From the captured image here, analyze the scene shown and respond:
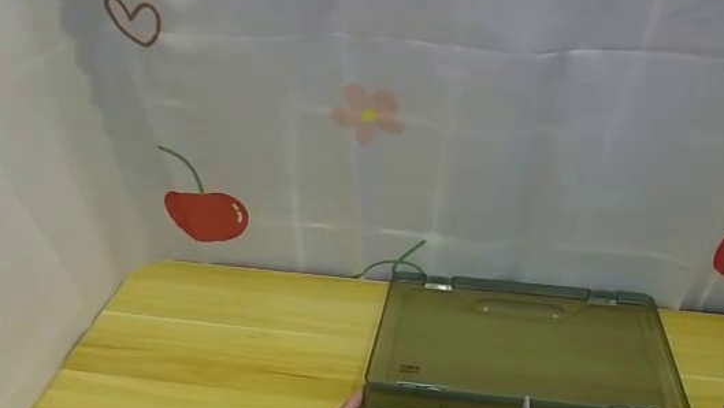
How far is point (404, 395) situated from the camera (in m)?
0.610

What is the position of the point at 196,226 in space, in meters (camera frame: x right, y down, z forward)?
(-0.191, 0.031, 0.772)

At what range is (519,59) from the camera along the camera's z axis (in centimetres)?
56.7

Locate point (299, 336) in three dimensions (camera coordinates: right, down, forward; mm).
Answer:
(-68, 162, 714)

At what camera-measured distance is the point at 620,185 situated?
0.629m

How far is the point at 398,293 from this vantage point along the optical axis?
0.757m

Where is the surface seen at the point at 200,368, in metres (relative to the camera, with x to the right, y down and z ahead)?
(-0.165, 0.190, 0.672)

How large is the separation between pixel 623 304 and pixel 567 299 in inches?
2.47

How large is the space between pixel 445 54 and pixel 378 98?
82mm

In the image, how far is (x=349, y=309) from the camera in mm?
751

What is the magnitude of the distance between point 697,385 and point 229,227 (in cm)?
53.7

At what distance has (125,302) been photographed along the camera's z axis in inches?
29.99

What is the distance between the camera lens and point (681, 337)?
711 millimetres

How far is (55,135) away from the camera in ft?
2.047

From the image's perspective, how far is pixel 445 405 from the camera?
1.973 ft
